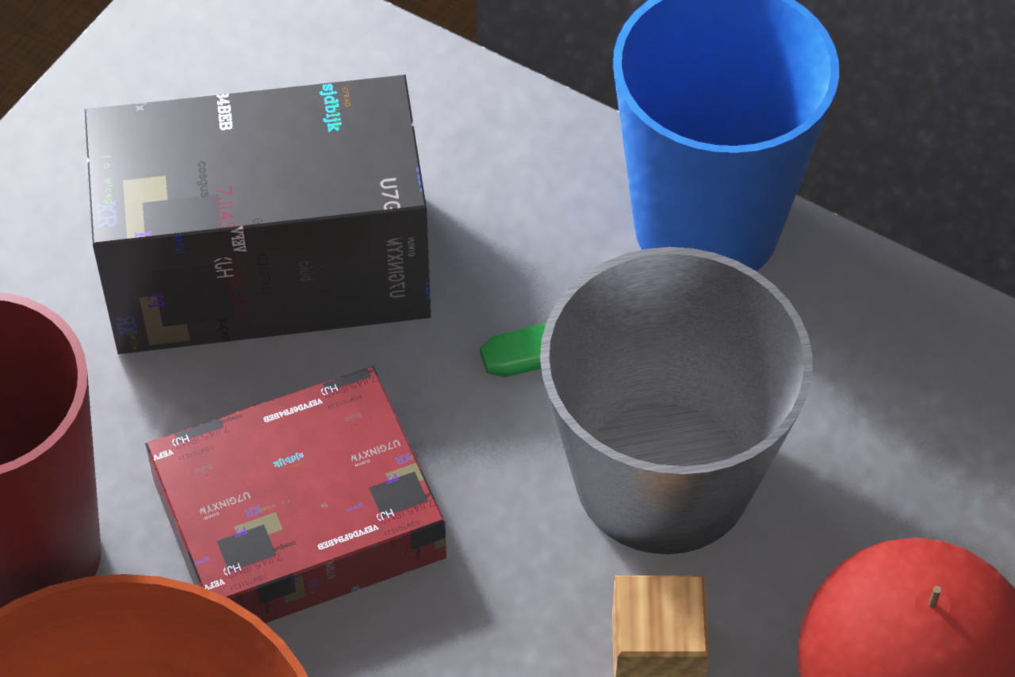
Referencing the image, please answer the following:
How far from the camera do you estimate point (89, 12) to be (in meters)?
2.271

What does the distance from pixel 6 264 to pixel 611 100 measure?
0.538m

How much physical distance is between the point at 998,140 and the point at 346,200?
1.607ft

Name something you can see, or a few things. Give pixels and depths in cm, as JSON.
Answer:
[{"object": "block", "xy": [660, 626], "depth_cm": 82.3}, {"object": "cup", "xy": [672, 392], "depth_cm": 90.0}]

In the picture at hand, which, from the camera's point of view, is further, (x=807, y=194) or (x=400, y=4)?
(x=400, y=4)

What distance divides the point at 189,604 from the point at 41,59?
149.4 cm

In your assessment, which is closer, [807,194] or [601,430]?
[601,430]

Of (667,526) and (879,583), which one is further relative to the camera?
(667,526)

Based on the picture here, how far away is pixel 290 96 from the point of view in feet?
2.953

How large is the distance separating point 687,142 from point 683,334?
71 mm

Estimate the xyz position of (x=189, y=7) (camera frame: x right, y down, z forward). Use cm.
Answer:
(-13.2, -13.7, 101.8)

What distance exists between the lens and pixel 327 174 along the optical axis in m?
0.880

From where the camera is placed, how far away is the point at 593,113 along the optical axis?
3.238 feet

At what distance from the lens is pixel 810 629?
80.2 cm

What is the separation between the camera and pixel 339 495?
0.855 meters

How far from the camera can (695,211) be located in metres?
0.892

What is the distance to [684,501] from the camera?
2.706 ft

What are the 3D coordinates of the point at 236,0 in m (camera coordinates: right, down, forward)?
(-0.113, -0.141, 1.020)
